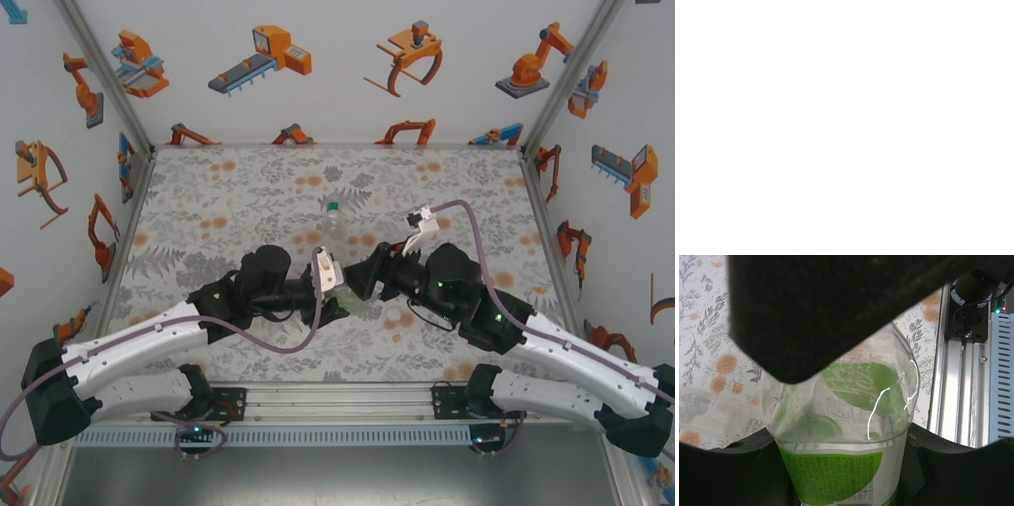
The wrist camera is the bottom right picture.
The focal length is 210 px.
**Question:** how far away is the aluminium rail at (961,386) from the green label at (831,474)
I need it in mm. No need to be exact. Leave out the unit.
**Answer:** 333

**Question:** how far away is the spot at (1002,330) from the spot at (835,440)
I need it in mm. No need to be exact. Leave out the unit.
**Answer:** 428

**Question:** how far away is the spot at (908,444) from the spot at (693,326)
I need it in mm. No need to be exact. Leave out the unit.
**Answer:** 494

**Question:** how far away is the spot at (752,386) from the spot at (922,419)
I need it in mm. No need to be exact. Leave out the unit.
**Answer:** 296

